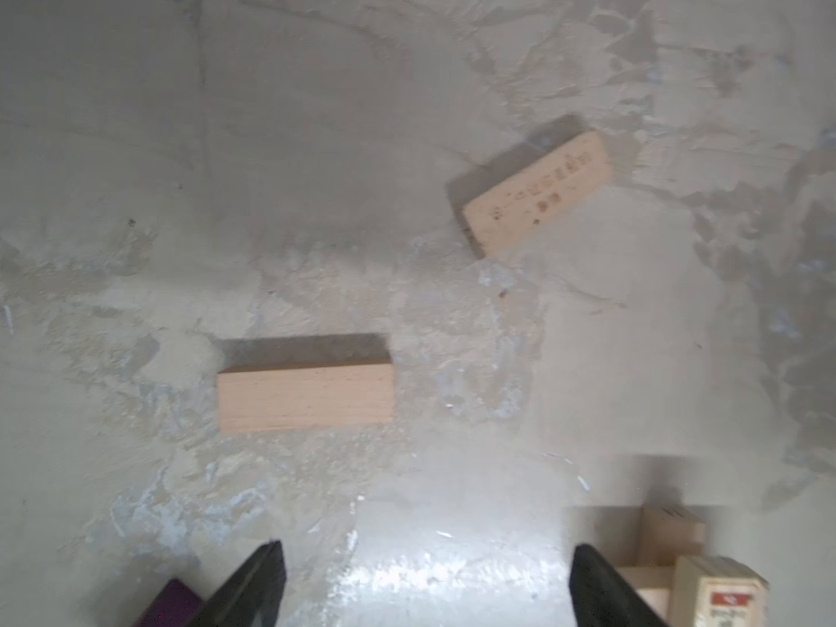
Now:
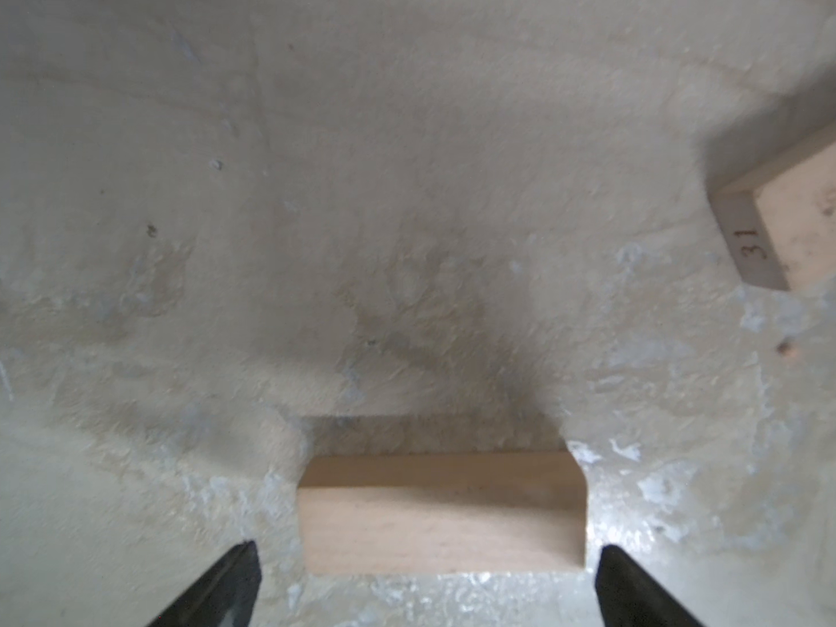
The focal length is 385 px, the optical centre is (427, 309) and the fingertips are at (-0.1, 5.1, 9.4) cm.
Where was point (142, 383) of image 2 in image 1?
[113, 320]
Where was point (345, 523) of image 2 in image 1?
[246, 396]
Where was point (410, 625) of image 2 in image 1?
[292, 488]
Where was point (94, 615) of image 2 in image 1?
[51, 502]
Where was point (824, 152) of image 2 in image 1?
[491, 190]
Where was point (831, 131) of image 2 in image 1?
[501, 182]
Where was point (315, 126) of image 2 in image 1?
[239, 167]
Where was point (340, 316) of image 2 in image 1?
[251, 276]
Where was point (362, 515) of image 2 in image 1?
[257, 389]
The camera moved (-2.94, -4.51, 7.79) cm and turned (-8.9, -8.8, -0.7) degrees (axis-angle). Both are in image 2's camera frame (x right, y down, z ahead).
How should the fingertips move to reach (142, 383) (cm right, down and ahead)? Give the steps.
Match in image 1: (113, 320)
Lens distortion: small
Without the rotation = (113, 320) rotated by (8.9, 8.8, 0.7) degrees = (199, 259)
Disparity in y = 259 − 383 = -124 px
Pixels from centre = 259 − 309 = -50 px
Depth = (focal length × move down − pixels from centre × move ahead) / disparity = (385 × (-4.51) − (-50) × 7.79) / (-124) = (-1736.35 − (-389.5)) / (-124) = -1346.85 / (-124) = 10.9 cm
Right of the camera = (x − centre x) × depth / focal length = (142 − 427) × 10.9 / 385 = -8.1 cm
Down from the camera = (y − centre y) × depth / focal length = (383 − 309) × 10.9 / 385 = 2.1 cm
Offset = (right, down, depth) − fingertips = (-8.1, 2.1, 10.9) − (-0.1, 5.1, 9.4) = (-8.0, -3.0, 1.5) cm
Would closing now pinch that exact spot? no
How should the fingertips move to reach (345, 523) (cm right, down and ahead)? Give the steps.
Match in image 1: (246, 396)
Lens distortion: small
Without the rotation = (246, 396) rotated by (8.9, 8.8, 0.7) degrees = (316, 330)
Disparity in y = 330 − 523 = -193 px
Pixels from centre = 330 − 309 = 21 px
Depth = (focal length × move down − pixels from centre × move ahead) / disparity = (385 × (-4.51) − 21 × 7.79) / (-193) = (-1736.35 − 163.59) / (-193) = -1899.94 / (-193) = 9.8 cm
Right of the camera ≈ -2.1 cm
Down from the camera ≈ 5.1 cm
Offset = (right, down, depth) − fingertips = (-2.1, 5.1, 9.8) − (-0.1, 5.1, 9.4) = (-2.0, 0.0, 0.4) cm
Would closing now pinch that exact spot? maybe
